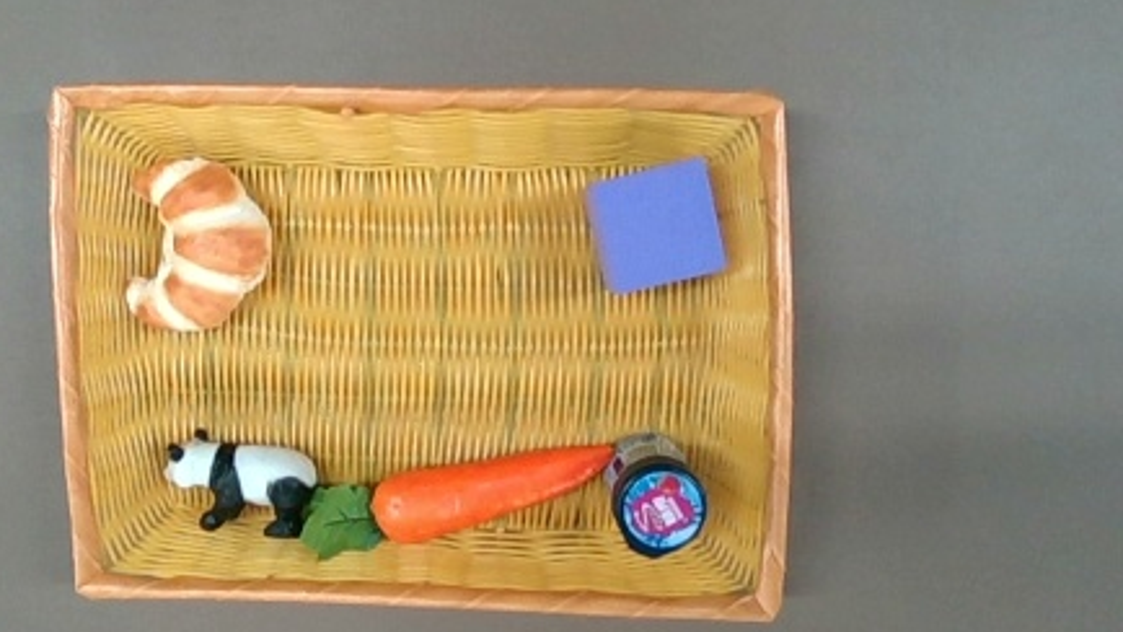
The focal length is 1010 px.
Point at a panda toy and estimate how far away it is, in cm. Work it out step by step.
Position in the image: (275, 477)
Edge pixels: (167, 472), (309, 502)
Size in the image = sqrt((309 - 167)**2 + (502 - 472)**2) = 145 px
Real size ~ 8.6 cm
Distance from the camera = focal length * real size / size in the image = 1010 * 8.6 / 145 = 59.9 cm
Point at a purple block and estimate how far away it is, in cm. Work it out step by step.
Position in the image: (655, 224)
Edge pixels: (597, 239), (716, 213)
Size in the image = sqrt((716 - 597)**2 + (239 - 213)**2) = 122 px
Real size ~ 6.3 cm
Distance from the camera = focal length * real size / size in the image = 1010 * 6.3 / 122 = 52.2 cm
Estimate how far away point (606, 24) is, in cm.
58.6
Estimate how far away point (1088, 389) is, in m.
0.589
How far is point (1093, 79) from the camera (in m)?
0.575
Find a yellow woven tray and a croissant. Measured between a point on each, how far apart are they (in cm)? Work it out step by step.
Yellow woven tray: at (430, 322), depth ~ 60.1 cm
Croissant: at (218, 237), depth ~ 55.3 cm
Difference in the image plane ~ 12.4 cm
Depth difference = 60.1 - 55.3 = 4.8 cm
Total distance = sqrt(difference in the image plane**2 + depth difference**2) = sqrt(12.4**2 + 4.8**2) = 13.3 cm
